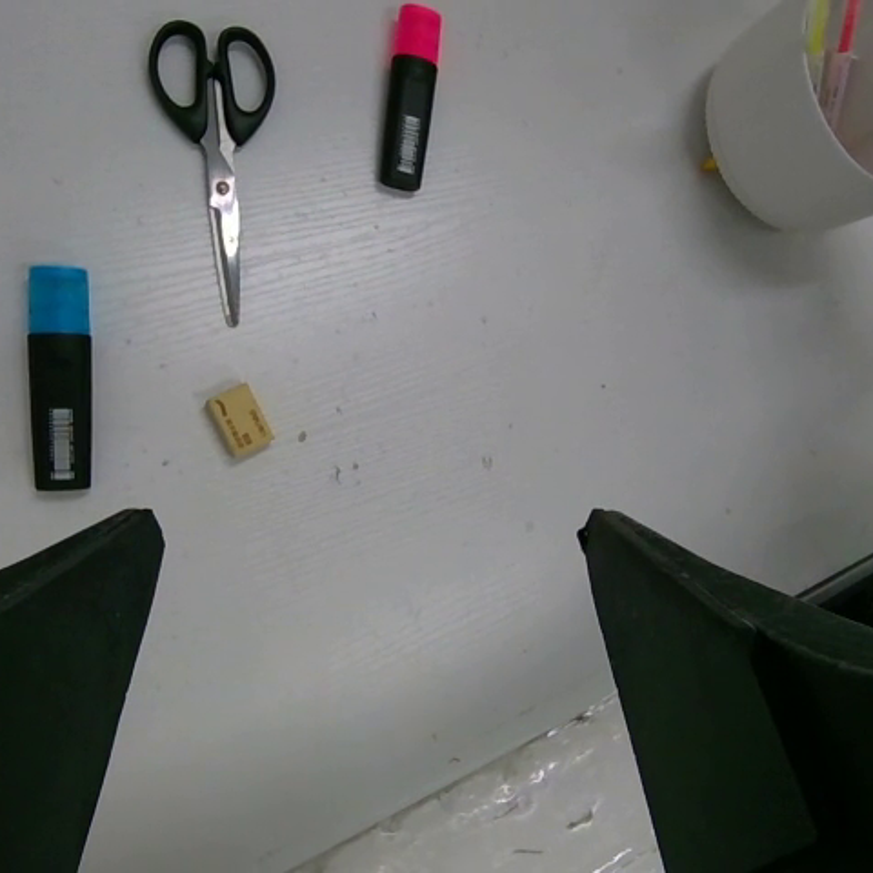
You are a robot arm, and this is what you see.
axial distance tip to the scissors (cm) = 28
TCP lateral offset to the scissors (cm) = 8 left
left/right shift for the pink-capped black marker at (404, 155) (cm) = 1 right
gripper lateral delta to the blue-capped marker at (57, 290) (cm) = 15 left
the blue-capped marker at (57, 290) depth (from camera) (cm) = 33
